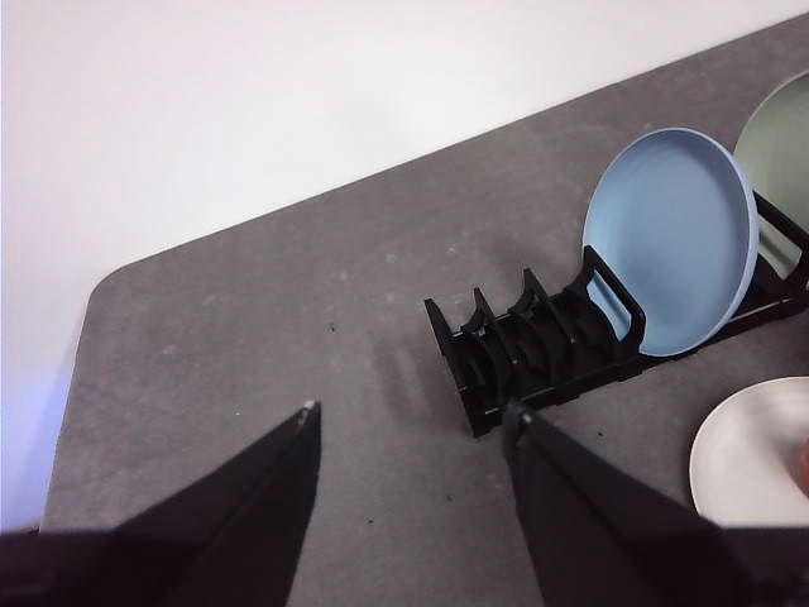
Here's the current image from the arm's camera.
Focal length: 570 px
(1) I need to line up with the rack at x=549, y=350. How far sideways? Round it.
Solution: Right 13 cm.
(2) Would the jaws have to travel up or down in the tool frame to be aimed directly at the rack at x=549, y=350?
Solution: Down.
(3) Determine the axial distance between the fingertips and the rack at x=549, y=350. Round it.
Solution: Around 39 cm.
